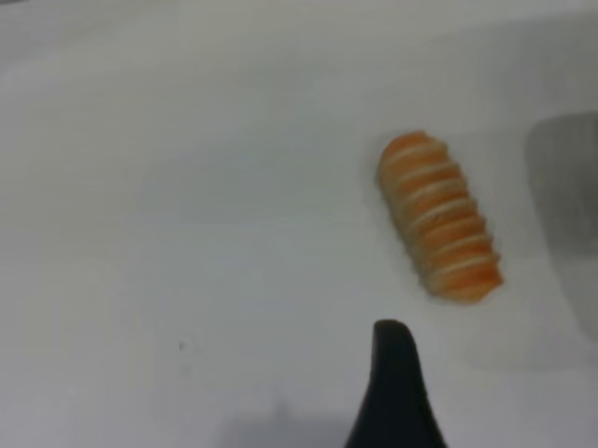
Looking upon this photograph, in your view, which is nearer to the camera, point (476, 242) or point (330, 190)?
point (476, 242)

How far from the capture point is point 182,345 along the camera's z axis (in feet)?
1.485

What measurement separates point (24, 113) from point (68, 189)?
3.57 inches

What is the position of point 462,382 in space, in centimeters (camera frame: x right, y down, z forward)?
(12.0, 11.6, 43.9)

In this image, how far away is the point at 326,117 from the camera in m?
0.518

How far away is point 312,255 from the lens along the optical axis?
0.476 meters

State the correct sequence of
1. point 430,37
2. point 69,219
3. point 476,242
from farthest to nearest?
1. point 430,37
2. point 69,219
3. point 476,242

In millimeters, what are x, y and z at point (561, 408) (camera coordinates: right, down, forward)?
(191, 133, 431)

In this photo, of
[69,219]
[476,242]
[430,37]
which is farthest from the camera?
[430,37]

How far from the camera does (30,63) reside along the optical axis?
0.544m

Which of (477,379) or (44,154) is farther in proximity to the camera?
(44,154)

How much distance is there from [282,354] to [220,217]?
0.127 meters

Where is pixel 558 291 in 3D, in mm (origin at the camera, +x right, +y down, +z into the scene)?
(202, 49, 461)

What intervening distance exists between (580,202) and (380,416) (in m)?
0.457

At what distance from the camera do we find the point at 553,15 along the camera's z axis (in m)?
0.550

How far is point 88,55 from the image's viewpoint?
1.789 ft

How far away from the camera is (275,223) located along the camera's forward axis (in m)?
0.485

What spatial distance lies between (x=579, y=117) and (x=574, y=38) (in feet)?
0.277

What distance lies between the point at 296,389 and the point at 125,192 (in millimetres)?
223

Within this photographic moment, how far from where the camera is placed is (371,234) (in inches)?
18.92

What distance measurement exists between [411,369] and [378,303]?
36.0 centimetres

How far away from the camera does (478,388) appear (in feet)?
1.435

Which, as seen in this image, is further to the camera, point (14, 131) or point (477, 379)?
point (14, 131)
